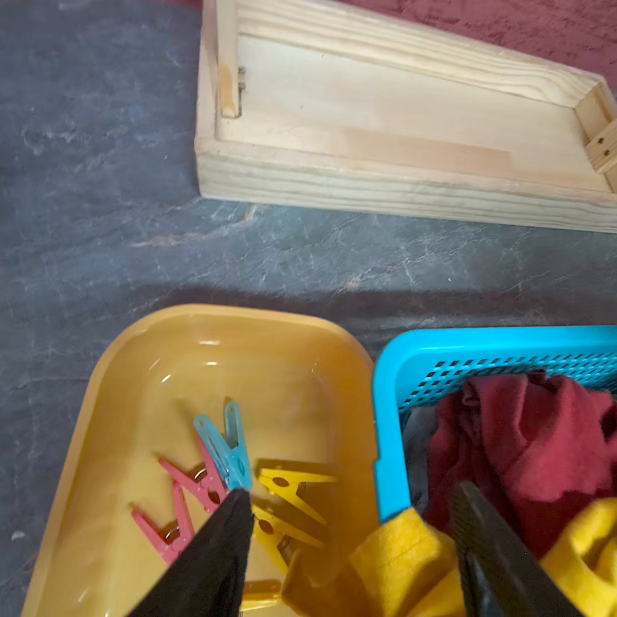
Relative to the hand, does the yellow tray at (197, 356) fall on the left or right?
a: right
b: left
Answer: b
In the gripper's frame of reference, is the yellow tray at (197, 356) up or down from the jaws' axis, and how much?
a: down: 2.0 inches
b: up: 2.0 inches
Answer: a
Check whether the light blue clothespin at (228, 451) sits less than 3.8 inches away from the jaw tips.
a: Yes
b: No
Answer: b
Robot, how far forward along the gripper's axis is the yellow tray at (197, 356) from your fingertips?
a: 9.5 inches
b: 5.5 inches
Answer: b
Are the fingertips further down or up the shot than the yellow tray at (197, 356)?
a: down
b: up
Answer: a
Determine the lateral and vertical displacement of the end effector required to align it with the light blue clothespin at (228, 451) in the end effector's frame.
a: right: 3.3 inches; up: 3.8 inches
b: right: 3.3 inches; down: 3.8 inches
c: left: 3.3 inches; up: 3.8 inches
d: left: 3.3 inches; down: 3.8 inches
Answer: d
